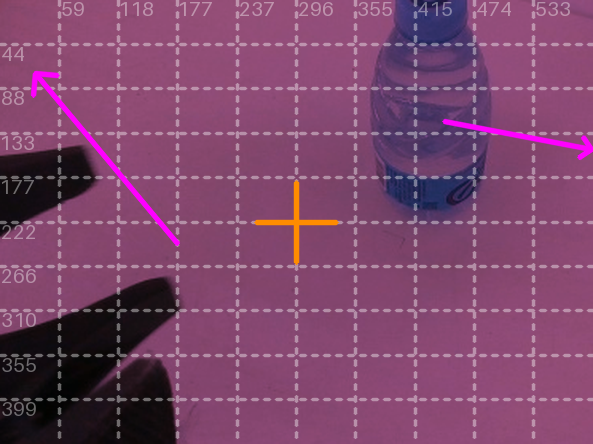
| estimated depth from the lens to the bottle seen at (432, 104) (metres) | 0.352 |
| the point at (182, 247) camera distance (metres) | 0.453 |
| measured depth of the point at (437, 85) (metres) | 0.344 |
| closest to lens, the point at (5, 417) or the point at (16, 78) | point at (5, 417) |
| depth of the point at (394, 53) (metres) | 0.346 |
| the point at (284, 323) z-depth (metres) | 0.421 |
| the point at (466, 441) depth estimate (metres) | 0.377 |
